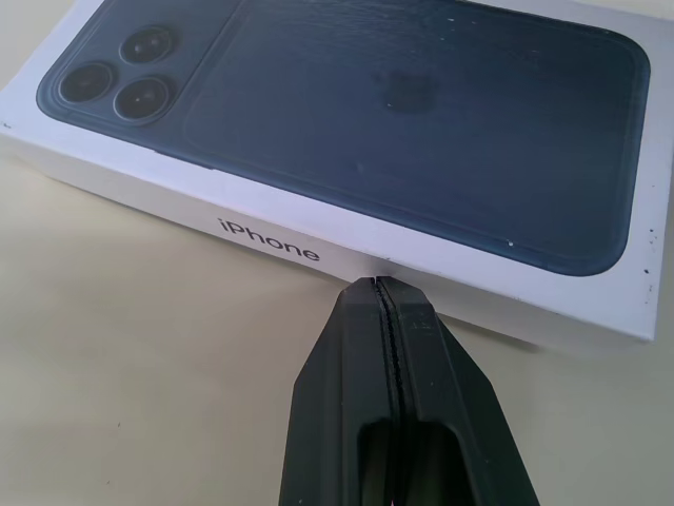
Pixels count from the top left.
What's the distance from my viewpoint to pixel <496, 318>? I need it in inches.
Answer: Its depth is about 3.6 inches.
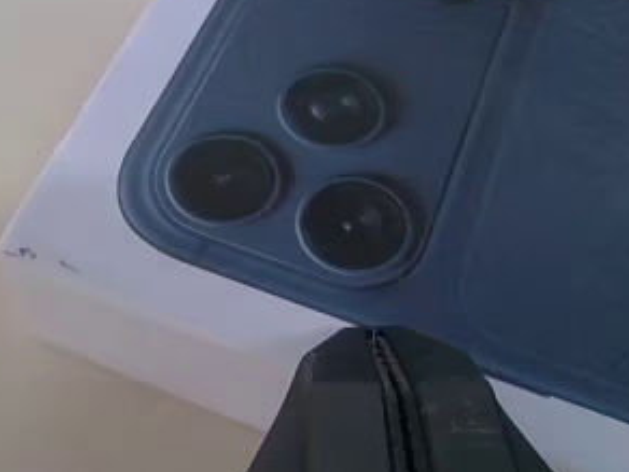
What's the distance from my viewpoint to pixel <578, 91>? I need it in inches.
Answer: Its depth is about 4.9 inches.
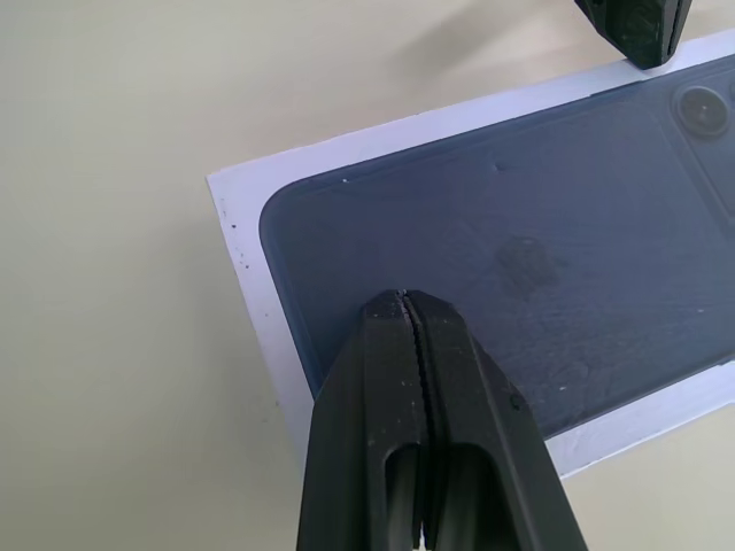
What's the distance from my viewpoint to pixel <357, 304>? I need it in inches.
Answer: Its depth is about 3.9 inches.
